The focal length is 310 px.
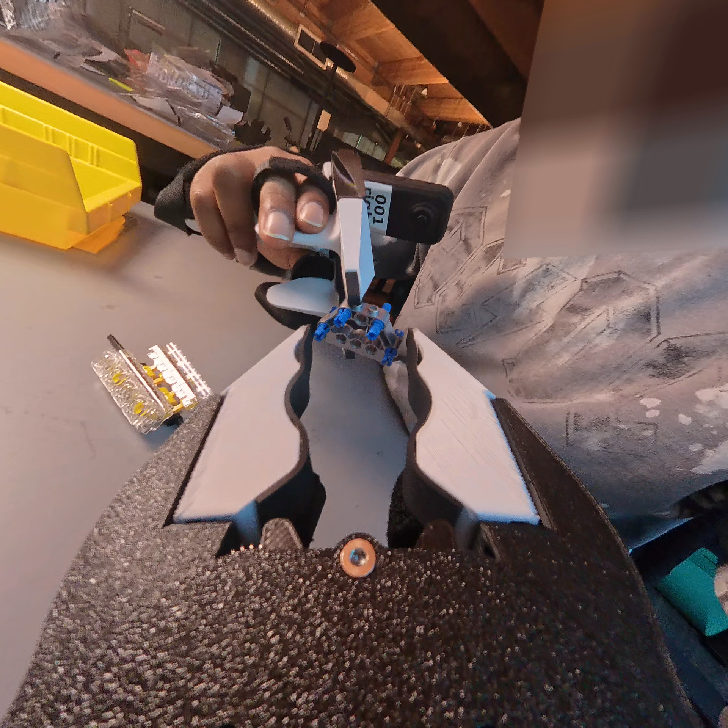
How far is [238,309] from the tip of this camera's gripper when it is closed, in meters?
0.308

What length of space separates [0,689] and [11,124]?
0.601 m

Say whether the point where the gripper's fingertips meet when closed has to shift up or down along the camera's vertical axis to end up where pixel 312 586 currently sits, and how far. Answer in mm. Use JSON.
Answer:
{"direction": "down", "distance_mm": 50}

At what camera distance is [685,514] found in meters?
0.234

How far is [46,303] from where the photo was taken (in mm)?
259

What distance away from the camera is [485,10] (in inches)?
123.82

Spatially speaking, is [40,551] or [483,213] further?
[483,213]

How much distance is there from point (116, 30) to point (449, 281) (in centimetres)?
640.2

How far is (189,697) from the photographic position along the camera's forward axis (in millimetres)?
38

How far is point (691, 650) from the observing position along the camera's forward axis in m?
1.232

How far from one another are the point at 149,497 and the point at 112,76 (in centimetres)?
85.5

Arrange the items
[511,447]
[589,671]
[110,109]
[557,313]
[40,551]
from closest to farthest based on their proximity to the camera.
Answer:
[589,671], [511,447], [40,551], [557,313], [110,109]

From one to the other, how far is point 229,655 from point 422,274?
392 mm

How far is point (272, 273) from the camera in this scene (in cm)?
27.3

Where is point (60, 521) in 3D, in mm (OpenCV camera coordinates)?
(-148, 77, 149)

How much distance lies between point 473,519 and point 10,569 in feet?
0.629

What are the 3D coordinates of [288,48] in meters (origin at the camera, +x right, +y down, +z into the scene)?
(-1.197, -5.019, 4.857)

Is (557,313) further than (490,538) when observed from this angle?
Yes

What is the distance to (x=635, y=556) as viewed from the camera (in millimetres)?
398

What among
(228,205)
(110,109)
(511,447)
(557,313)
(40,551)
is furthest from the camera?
(110,109)

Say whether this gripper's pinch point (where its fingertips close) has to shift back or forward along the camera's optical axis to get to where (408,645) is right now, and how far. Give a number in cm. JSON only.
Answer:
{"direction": "back", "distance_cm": 11.0}

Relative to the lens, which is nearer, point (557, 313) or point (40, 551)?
point (40, 551)

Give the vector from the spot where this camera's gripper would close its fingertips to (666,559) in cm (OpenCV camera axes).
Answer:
(37.6, 25.8, 22.8)

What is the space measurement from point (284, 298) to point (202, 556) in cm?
15.8

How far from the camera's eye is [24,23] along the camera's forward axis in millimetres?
482

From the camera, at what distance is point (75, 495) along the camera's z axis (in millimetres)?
160

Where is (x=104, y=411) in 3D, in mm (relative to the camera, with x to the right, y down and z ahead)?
(-174, 32, 205)
